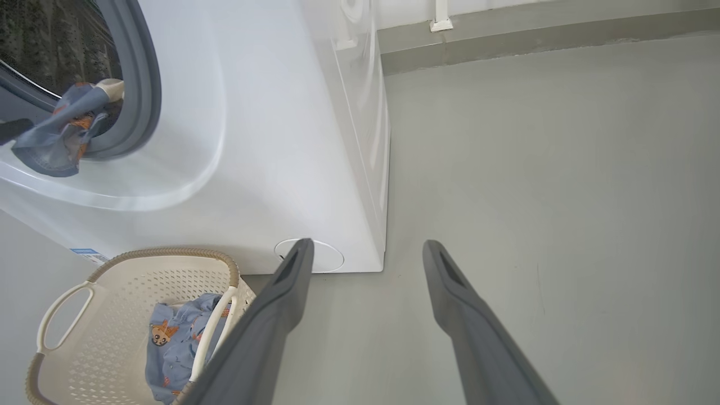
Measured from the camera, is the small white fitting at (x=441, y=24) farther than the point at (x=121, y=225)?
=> yep
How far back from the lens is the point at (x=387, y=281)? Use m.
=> Estimated at 0.444 m.
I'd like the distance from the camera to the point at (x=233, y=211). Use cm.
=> The depth is 33.9 cm.
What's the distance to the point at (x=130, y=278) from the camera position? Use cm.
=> Approximately 44.7 cm.
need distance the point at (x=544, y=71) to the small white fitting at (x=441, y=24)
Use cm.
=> It's about 33.5 cm.
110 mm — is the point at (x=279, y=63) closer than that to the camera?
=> nope
